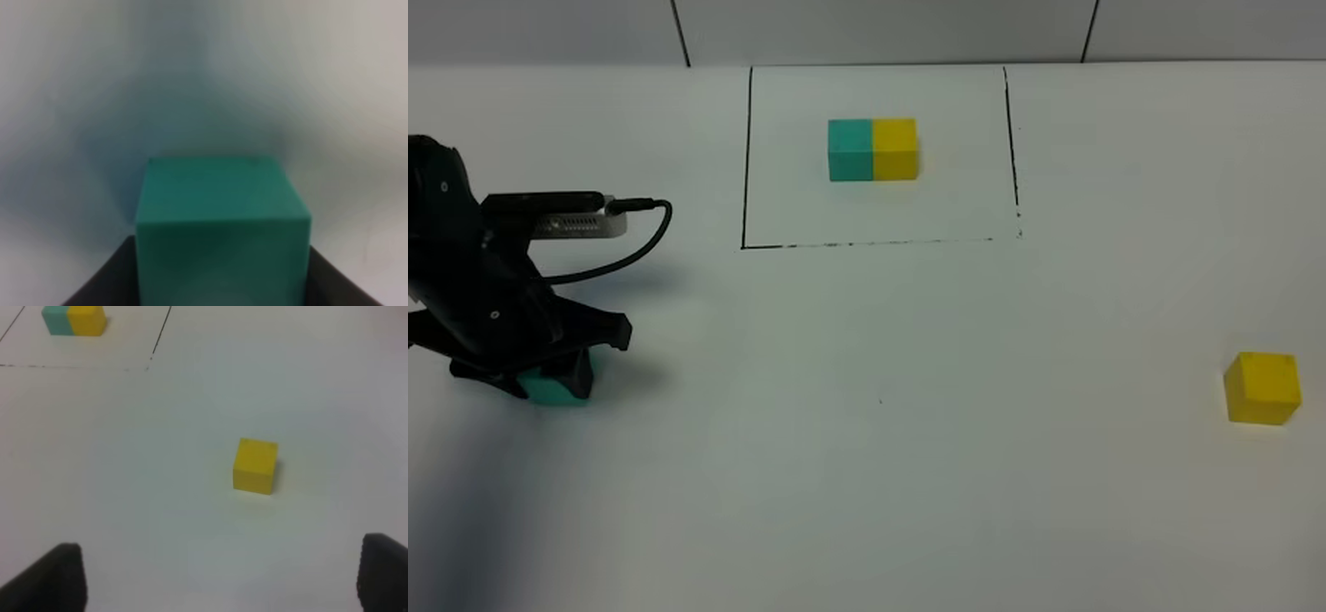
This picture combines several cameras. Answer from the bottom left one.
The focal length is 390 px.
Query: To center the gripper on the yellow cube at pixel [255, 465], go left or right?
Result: right
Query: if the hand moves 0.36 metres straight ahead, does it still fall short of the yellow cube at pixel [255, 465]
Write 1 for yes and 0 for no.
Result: 0
